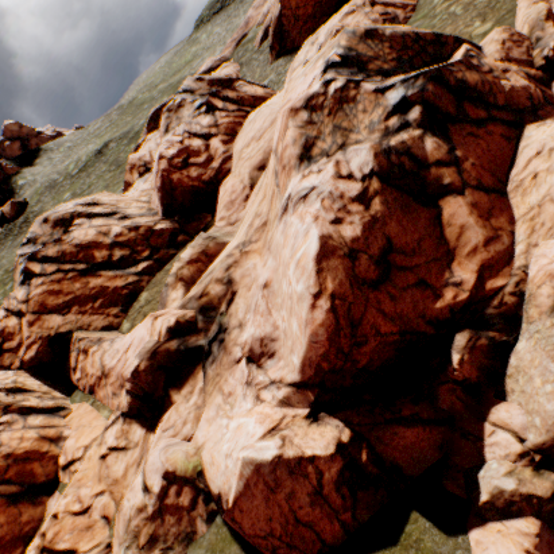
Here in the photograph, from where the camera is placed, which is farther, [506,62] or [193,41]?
[193,41]

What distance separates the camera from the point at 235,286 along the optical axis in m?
19.4

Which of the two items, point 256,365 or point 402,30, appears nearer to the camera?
point 256,365

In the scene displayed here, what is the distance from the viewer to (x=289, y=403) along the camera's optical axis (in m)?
13.4

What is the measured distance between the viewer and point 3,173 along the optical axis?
78.9 m

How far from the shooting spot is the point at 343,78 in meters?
15.6

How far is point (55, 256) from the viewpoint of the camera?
108 ft

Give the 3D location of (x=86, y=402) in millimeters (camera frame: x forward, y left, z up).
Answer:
(26702, 11190, -7656)

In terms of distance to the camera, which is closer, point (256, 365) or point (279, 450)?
point (279, 450)

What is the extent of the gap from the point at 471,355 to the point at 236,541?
9528 mm

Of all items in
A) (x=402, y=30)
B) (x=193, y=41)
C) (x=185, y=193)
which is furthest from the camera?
(x=193, y=41)

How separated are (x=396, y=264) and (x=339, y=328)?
8.56 ft

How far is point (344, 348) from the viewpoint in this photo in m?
11.1

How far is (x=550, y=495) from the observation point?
315 inches

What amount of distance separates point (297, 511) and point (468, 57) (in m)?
16.1

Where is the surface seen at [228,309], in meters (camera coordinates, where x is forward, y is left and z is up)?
(19.14, 2.00, -1.50)

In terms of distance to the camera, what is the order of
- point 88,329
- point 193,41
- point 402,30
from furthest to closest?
point 193,41 → point 88,329 → point 402,30

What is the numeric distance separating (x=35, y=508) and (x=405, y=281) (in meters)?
21.4

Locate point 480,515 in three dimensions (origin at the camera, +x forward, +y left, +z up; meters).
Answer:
(8.90, -4.73, -5.54)

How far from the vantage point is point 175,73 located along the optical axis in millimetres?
74383

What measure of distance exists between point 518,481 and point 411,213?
7637 mm

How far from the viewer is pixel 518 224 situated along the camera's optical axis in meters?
11.6

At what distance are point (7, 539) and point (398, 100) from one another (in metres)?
25.0
